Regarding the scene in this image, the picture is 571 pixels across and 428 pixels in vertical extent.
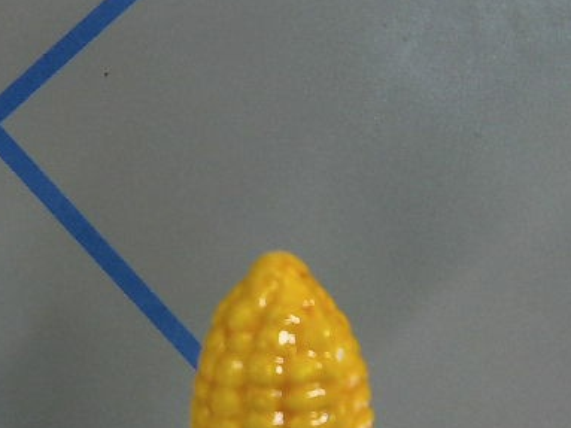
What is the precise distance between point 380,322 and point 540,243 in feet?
0.270

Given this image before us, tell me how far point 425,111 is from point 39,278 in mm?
194

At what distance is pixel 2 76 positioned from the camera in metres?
0.303

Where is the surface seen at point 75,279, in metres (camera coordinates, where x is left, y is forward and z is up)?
(0.097, 0.313, -0.031)

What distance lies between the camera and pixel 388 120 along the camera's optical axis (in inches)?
12.64

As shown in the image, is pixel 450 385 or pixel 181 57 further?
pixel 450 385

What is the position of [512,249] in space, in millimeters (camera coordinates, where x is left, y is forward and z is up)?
(-104, 331, -16)

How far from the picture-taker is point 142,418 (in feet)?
1.055

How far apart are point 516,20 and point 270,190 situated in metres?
0.137

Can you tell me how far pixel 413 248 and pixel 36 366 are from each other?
0.184 meters

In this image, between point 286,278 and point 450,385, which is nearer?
point 286,278

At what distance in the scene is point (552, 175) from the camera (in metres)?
0.330

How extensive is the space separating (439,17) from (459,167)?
0.070 m

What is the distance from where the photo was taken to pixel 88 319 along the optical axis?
315 mm

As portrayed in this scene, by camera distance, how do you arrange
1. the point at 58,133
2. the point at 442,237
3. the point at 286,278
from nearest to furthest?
the point at 286,278 < the point at 58,133 < the point at 442,237

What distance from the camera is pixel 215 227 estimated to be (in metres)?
0.317

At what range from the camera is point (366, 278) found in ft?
1.069

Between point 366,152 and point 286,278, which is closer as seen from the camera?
point 286,278

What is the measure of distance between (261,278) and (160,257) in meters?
0.165

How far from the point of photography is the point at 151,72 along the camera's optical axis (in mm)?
309

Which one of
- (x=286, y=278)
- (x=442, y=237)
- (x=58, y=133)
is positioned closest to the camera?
(x=286, y=278)

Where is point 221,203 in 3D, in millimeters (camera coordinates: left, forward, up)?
(30, 317, 5)

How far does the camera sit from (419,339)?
0.330 meters
